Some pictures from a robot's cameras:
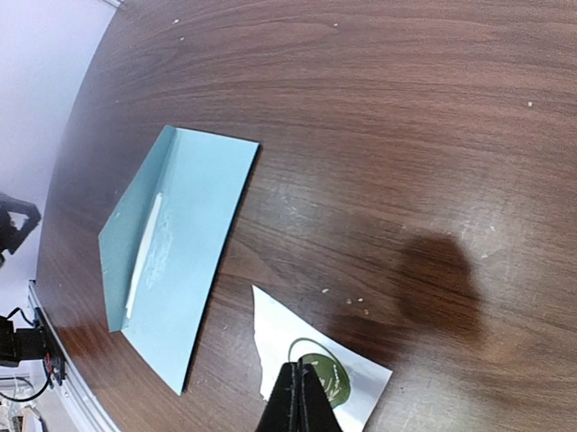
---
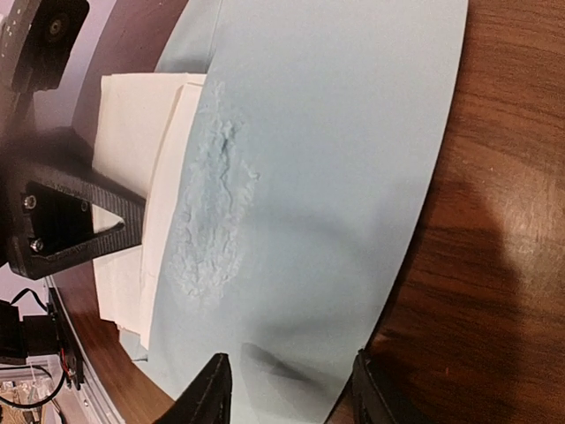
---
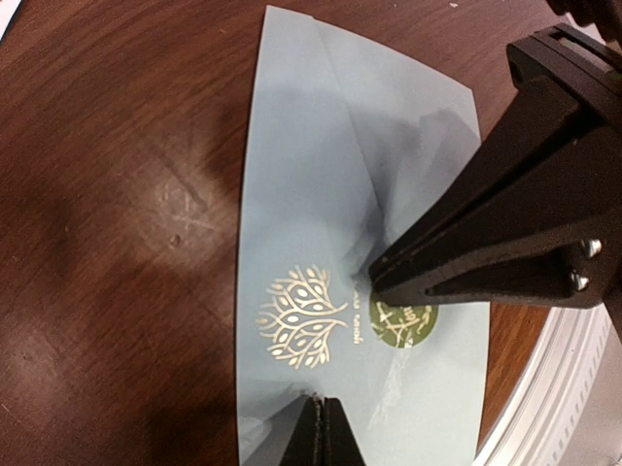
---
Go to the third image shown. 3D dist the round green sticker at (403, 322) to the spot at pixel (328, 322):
3.1 cm.
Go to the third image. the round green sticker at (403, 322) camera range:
11.3 cm.
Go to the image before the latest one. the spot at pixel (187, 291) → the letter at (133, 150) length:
6.8 cm.
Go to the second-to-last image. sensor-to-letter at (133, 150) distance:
12.0 cm.
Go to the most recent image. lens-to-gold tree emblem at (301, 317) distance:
9.7 cm.
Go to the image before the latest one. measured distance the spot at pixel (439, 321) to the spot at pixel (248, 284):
7.1 cm.
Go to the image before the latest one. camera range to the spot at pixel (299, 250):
10.4 cm.
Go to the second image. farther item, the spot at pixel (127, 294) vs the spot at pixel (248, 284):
The spot at pixel (127, 294).
